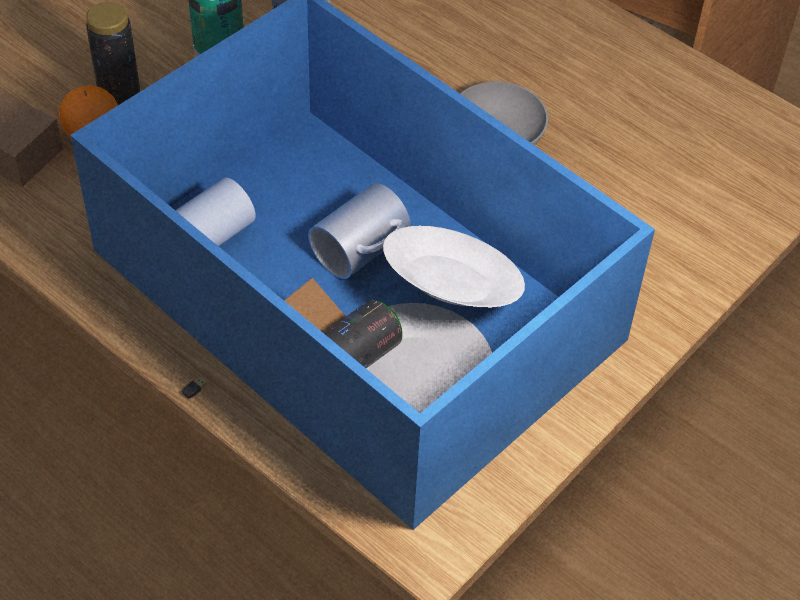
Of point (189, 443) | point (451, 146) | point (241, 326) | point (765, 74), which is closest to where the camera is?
point (241, 326)

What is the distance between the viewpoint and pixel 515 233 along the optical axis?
1.975m

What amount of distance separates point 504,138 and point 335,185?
320mm

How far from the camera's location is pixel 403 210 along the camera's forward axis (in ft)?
6.506

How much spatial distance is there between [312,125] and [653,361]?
0.611m

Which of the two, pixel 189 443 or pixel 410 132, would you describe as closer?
pixel 410 132

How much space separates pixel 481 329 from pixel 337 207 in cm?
28.3

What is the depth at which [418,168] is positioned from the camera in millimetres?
2058

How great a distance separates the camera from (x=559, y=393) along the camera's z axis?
73.61 inches

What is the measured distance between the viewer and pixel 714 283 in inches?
79.19

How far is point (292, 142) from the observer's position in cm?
214.8

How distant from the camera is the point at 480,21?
7.624 ft

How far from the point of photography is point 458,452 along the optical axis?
1.725 meters

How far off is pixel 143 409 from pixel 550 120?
103.1cm

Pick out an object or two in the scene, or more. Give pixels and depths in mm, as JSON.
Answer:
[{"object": "box", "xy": [25, 139], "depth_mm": 2057}, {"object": "jar", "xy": [112, 50], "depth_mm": 2097}]

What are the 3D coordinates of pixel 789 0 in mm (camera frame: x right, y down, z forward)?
(747, -575, 2877)

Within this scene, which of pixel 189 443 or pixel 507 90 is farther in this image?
pixel 189 443

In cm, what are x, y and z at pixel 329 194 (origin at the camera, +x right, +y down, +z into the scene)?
(-9.8, -14.7, 208.8)
